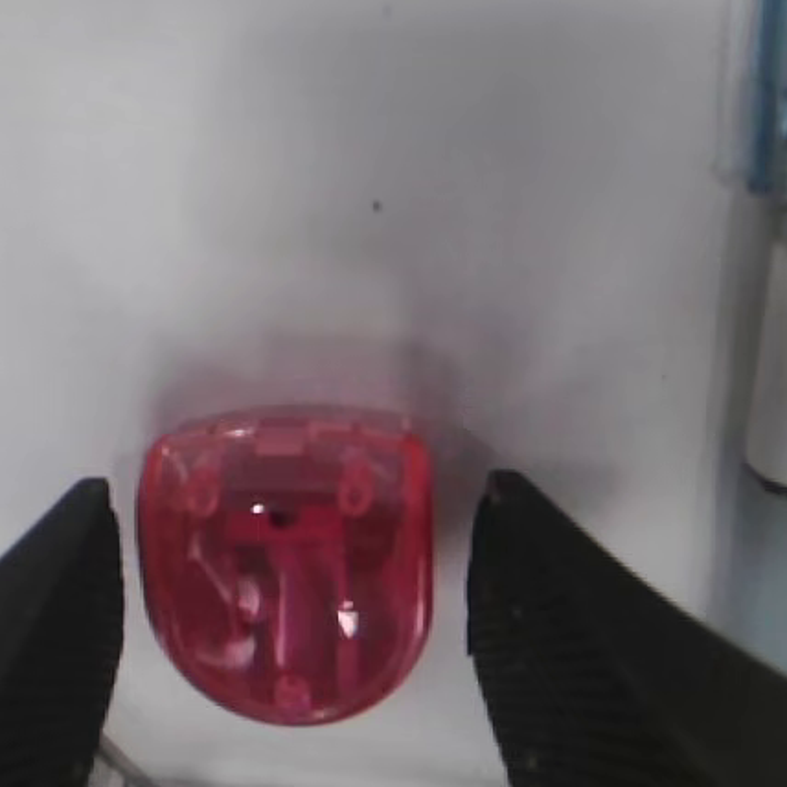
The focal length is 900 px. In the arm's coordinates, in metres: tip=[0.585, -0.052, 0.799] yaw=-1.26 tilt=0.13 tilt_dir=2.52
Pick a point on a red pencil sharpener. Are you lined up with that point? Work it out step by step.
Red pencil sharpener: at (287, 581)
Where the gripper would land: (289, 500)
Offset right in the picture ≈ 0.001 m
Offset up in the picture ≈ -0.003 m
Picture right, in the arm's axes = (cos(yaw), sin(yaw)) = (cos(-1.26), sin(-1.26)) = (0.306, -0.952)
Picture up, in the arm's axes = (-sin(yaw), cos(yaw)) = (0.952, 0.306)
Move = offset right × picture right + offset up × picture up = 0.001 × (0.306, -0.952) + (-0.003) × (0.952, 0.306) = (-0.003, -0.002) m
Goal = tip + move = (0.585, -0.052) + (-0.003, -0.002) = (0.582, -0.054) m
Length of the move = √((-0.003)² + (-0.002)²) = 0.004 m
Lined up (within 0.02 m)? 0.004 < 0.02, so yes
